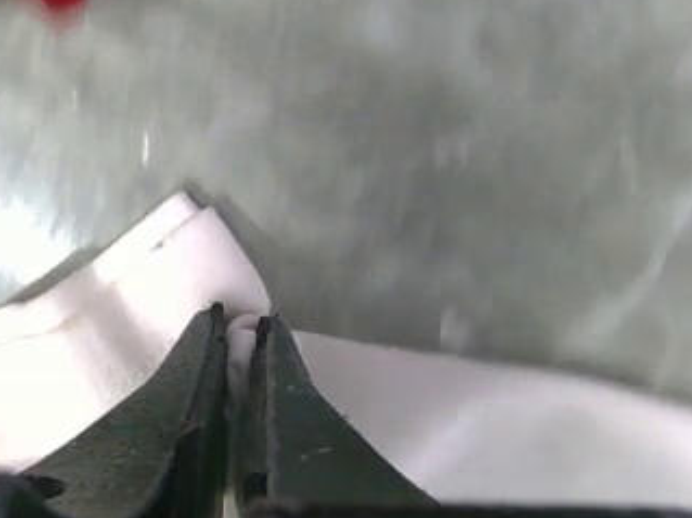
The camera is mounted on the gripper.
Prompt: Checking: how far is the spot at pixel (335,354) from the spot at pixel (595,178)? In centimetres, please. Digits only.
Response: 5.9

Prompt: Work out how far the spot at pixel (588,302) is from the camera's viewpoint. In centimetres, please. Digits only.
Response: 16.7

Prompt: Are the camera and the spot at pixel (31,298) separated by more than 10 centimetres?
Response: yes

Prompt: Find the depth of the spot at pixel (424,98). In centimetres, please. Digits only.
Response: 15.4

